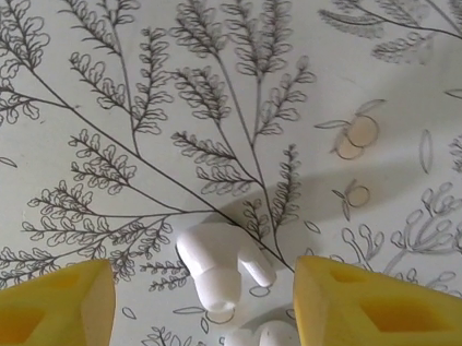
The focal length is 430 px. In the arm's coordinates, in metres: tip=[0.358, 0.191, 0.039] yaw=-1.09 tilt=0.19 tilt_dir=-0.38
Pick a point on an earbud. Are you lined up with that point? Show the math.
Earbud: at (212, 249)
Where the gripper would land: (190, 216)
Offset right in the image ≈ 0.005 m
Offset up in the image ≈ -0.007 m
Image right, in the arm's axes = (cos(yaw), sin(yaw)) = (cos(-1.09), sin(-1.09)) = (0.462, -0.887)
Image up, in the arm's axes = (-sin(yaw), cos(yaw)) = (0.887, 0.462)
Move = offset right × image right + offset up × image up = 0.005 × (0.462, -0.887) + (-0.007) × (0.887, 0.462) = (-0.004, -0.008) m
New position = tip + move = (0.358, 0.191) + (-0.004, -0.008) = (0.354, 0.183) m
Distance to move = √((-0.004)² + (-0.008)²) = 0.009 m
Lined up (within 0.02 m)? 0.009 < 0.02, so yes
